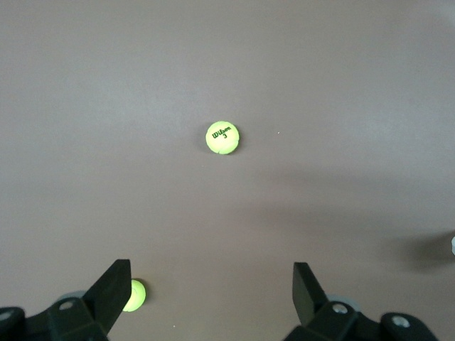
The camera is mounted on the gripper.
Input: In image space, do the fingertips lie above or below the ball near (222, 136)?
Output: Below
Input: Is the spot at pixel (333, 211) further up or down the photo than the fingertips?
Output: Up
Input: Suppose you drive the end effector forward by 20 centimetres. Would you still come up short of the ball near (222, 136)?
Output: Yep
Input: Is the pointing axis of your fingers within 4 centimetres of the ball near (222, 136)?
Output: Nope
